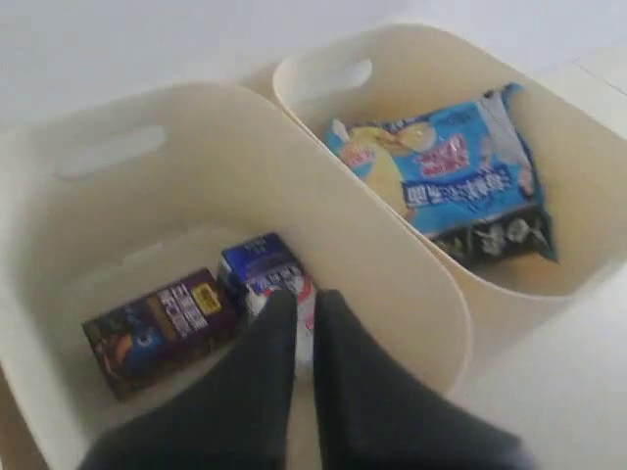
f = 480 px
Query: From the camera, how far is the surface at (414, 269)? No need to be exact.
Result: Roughly 24 centimetres
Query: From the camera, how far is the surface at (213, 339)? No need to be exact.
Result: Roughly 32 centimetres
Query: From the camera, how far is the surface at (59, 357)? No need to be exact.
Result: Roughly 30 centimetres
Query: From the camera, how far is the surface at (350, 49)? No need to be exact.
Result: Roughly 38 centimetres
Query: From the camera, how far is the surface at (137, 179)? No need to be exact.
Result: Roughly 34 centimetres
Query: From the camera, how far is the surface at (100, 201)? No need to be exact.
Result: Roughly 33 centimetres
